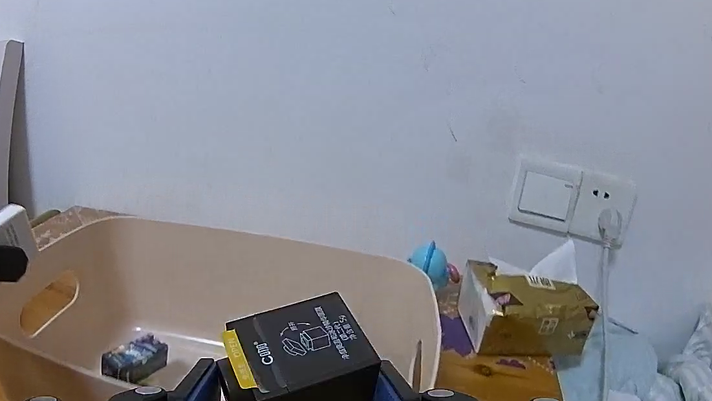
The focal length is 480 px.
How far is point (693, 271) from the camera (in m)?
0.532
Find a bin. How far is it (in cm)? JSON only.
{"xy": [176, 283], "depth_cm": 43.4}
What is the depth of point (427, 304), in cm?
33.5
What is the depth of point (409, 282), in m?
0.367
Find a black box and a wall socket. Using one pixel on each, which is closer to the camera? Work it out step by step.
Black box: at (301, 367), depth ≈ 12.5 cm
Wall socket: at (603, 192), depth ≈ 53.5 cm
Comparison: 12.5 < 53.5
Answer: black box
